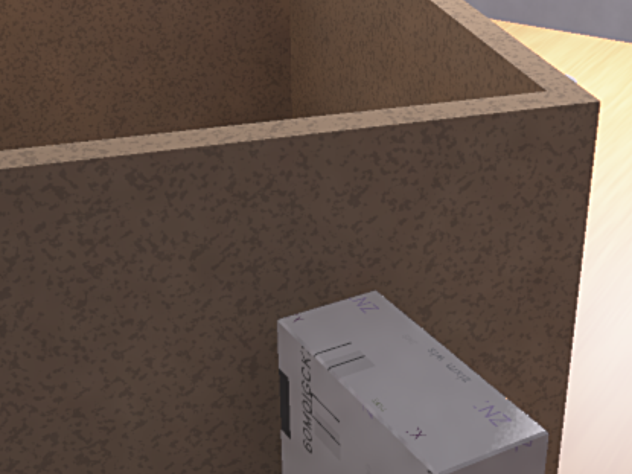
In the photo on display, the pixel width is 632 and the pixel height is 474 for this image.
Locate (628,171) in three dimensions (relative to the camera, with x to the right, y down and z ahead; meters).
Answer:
(0.236, -0.050, 0.865)

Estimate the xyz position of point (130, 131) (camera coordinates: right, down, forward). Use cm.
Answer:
(-11.6, -6.5, 73.6)

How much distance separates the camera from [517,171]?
0.388 m

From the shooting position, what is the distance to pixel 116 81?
720 mm

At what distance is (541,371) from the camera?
431 millimetres

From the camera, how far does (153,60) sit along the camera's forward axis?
0.720m

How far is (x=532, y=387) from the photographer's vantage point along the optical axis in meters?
0.434

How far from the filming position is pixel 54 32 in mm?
696

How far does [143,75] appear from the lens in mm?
722

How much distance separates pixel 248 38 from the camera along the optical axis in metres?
0.730

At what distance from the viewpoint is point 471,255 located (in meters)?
0.398
